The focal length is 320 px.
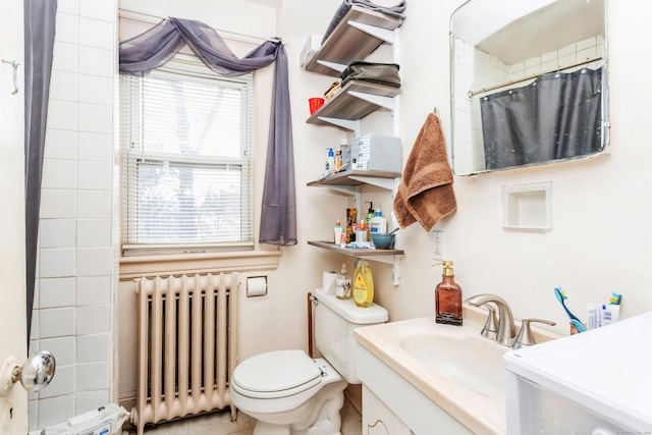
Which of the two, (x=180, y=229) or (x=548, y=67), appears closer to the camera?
(x=548, y=67)

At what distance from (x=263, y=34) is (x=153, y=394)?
2176 millimetres

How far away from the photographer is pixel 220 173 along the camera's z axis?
1.97m

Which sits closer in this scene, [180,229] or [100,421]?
[100,421]

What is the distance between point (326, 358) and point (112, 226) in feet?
3.93

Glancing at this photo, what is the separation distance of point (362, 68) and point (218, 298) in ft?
4.69

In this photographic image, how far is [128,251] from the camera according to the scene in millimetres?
1790

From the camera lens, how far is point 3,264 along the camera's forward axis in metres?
0.54

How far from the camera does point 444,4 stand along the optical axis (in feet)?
4.15

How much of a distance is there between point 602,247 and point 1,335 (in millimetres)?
1256

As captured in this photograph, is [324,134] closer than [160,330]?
No

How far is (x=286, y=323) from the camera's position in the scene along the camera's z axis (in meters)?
2.05

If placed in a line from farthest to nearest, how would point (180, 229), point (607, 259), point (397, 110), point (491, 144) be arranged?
point (180, 229) → point (397, 110) → point (491, 144) → point (607, 259)

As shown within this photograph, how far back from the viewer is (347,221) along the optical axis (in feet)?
6.69

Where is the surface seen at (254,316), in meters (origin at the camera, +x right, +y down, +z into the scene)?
(-0.44, 0.61, 1.98)

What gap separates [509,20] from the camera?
1.04 metres

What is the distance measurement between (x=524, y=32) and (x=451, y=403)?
42.2 inches

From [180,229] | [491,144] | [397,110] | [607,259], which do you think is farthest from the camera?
[180,229]

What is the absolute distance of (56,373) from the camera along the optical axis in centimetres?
125

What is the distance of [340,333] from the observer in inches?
61.9

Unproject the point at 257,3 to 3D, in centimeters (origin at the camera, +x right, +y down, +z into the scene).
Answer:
(-43, -134, 202)

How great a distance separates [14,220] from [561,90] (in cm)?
132

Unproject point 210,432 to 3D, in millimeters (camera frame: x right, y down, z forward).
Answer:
(-632, 1175, 1763)
